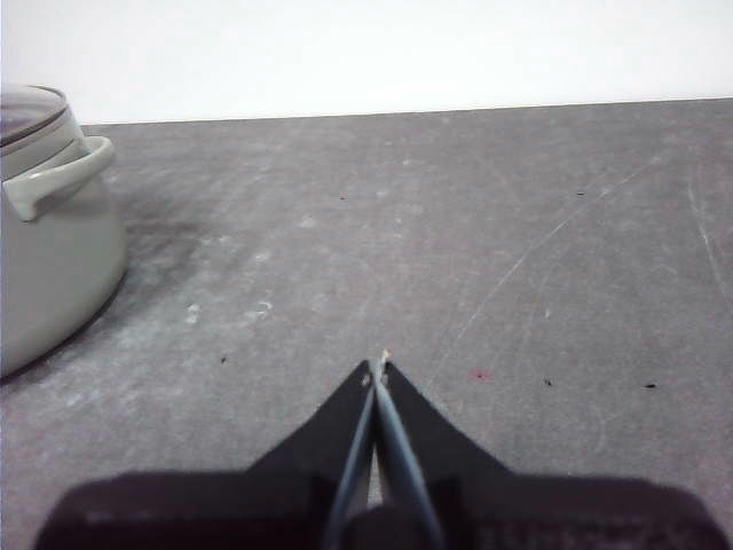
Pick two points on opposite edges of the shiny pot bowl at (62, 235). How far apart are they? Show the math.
True size ~ 17.1 cm
Edge pixels: (62, 96), (62, 339)
Apparent size = 339 - 96 = 243 px
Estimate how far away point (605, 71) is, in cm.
67.8
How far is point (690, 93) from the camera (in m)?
0.675
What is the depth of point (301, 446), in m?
0.086
